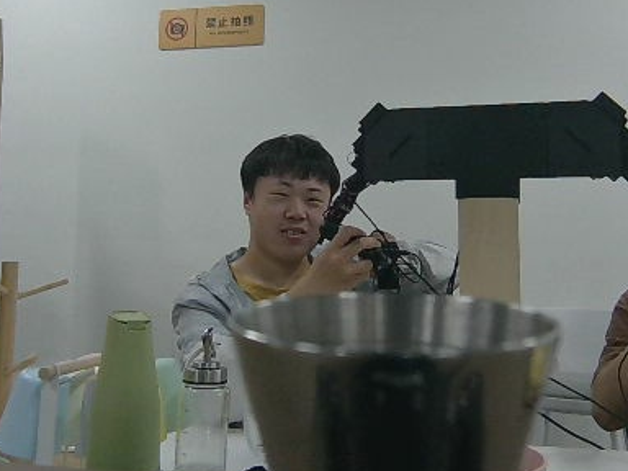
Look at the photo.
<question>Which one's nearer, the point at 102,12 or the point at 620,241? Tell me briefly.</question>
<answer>Going with the point at 620,241.</answer>
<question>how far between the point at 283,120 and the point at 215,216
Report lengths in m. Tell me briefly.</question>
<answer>Just about 0.42 m.</answer>
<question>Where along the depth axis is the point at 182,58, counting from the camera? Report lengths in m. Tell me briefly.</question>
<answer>Roughly 2.75 m from the viewpoint.</answer>
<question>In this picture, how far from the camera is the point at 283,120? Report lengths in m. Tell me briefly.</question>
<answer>The point at 283,120 sits about 2.66 m away.</answer>
